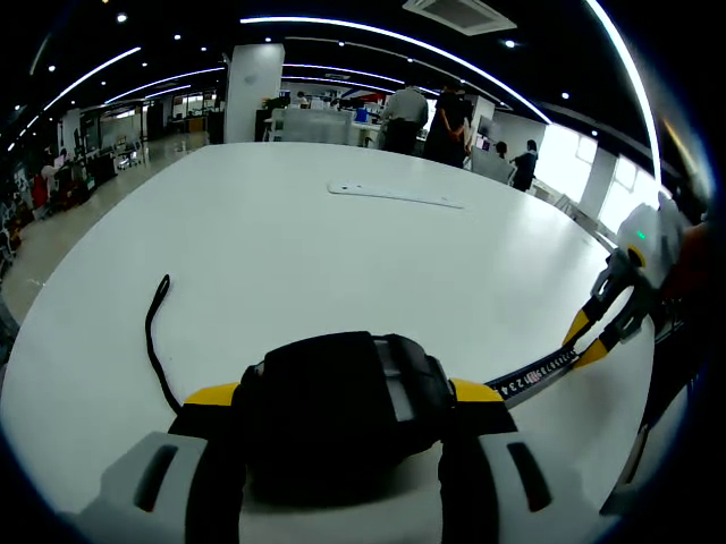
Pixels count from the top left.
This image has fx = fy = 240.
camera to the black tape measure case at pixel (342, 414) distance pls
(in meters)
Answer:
Around 0.054 m.
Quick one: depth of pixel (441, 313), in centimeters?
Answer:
Looks like 20.6 cm.
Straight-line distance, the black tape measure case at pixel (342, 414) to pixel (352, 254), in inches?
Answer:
Straight line: 8.2 in.
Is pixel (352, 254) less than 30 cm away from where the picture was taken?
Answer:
yes
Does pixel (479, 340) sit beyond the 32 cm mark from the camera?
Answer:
no
